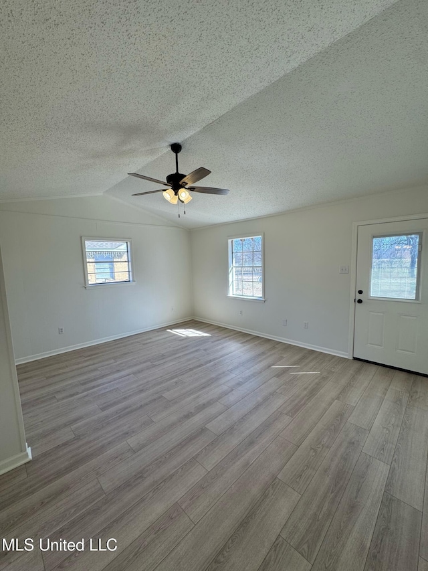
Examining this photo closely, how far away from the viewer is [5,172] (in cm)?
225

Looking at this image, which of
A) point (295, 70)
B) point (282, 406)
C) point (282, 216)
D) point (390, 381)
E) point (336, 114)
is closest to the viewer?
point (295, 70)

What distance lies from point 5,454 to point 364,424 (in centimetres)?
307

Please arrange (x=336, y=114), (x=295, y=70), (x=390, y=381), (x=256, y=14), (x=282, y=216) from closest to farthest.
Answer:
(x=256, y=14) < (x=295, y=70) < (x=336, y=114) < (x=390, y=381) < (x=282, y=216)

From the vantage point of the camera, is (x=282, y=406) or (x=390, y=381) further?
(x=390, y=381)

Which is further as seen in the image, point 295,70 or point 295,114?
point 295,114

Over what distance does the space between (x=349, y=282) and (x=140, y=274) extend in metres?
4.13

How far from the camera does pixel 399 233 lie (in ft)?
9.66

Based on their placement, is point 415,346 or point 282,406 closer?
point 282,406

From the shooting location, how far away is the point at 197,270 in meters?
5.99

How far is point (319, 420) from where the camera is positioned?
2.15m

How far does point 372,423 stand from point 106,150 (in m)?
3.71

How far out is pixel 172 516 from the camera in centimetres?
137

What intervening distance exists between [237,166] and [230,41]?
1.68 metres

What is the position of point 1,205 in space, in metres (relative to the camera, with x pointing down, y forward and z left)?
(-1.22, 3.40, 3.26)

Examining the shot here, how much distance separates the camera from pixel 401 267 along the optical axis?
9.73ft

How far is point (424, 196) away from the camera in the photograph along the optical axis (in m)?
2.76

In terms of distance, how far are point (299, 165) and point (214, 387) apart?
2874mm

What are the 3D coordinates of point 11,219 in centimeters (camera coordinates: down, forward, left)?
(-103, 350, 319)

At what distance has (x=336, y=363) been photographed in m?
3.32

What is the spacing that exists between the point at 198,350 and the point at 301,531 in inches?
111

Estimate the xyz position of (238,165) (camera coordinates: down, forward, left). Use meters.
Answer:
(-1.50, 2.80, -0.31)

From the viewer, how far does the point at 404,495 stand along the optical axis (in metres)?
1.47
